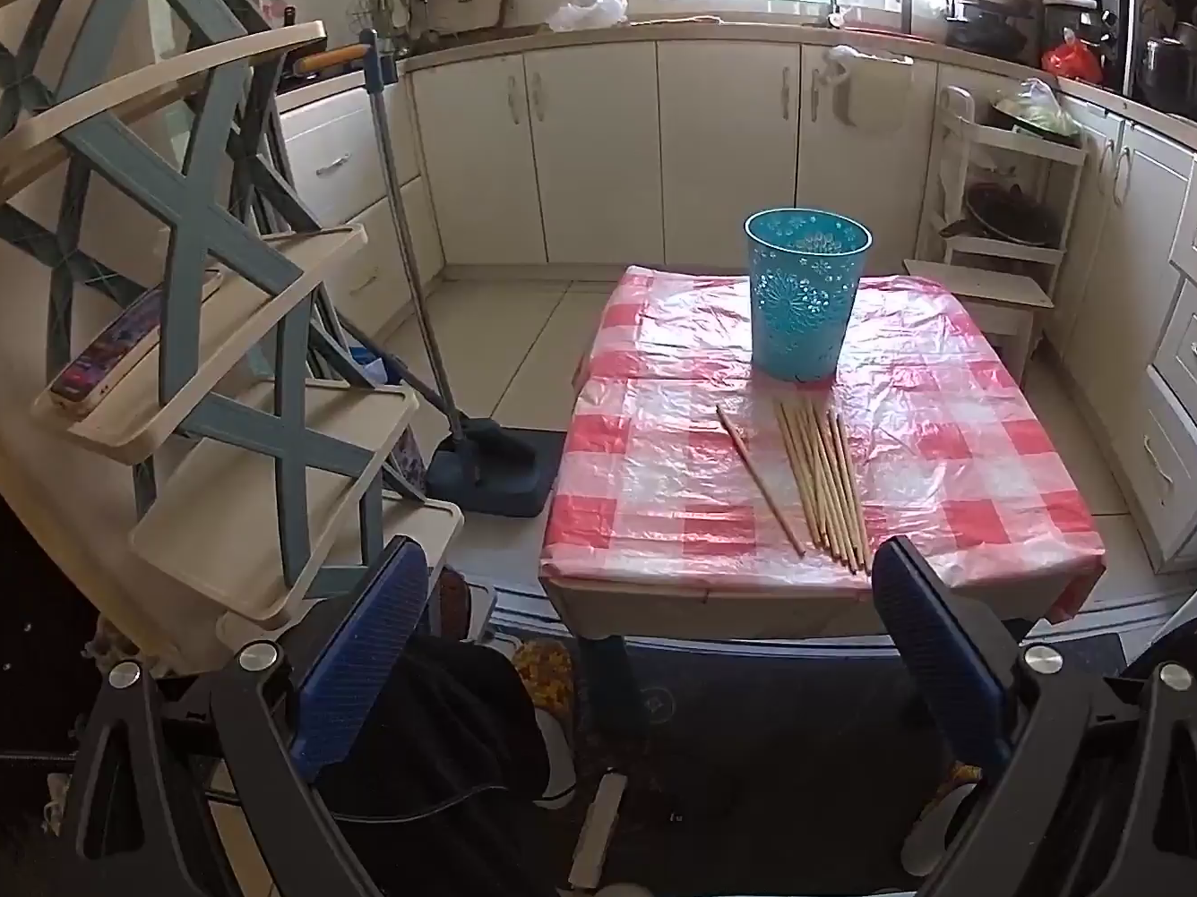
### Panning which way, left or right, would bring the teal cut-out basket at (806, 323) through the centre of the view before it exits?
Right

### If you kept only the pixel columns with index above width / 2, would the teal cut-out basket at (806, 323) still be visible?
Yes

